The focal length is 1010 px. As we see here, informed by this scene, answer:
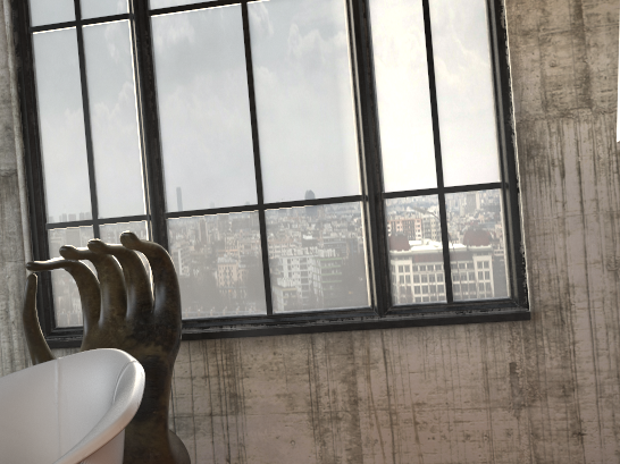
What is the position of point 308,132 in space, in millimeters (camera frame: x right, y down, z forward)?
(-10, -492, 4972)

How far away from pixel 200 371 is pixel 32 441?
124cm

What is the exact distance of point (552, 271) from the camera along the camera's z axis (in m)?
4.65

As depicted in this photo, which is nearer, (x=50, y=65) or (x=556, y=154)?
(x=556, y=154)

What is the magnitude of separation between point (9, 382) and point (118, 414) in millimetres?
890

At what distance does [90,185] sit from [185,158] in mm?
535

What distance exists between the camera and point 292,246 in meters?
4.99

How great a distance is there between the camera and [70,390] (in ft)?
12.8

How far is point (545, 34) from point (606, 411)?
1.73m

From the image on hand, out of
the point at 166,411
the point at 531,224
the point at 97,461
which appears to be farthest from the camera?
the point at 531,224

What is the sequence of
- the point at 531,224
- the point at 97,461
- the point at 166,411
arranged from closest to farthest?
the point at 97,461 → the point at 166,411 → the point at 531,224

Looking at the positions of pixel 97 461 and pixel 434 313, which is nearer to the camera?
pixel 97 461

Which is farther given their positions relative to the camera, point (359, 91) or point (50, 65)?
point (50, 65)

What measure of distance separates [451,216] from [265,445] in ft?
4.72

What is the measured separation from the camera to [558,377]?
4.65 m

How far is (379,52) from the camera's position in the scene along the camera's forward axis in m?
4.90

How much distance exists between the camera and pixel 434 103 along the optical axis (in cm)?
484

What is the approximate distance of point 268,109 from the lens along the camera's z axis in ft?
16.4

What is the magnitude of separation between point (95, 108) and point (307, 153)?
45.0 inches

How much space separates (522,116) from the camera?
4671mm

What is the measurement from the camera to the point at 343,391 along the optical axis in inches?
191

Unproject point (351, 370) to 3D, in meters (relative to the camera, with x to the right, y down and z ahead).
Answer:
(0.20, 0.67, 4.84)

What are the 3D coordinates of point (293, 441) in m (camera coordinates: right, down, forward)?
(-0.08, 1.03, 4.90)
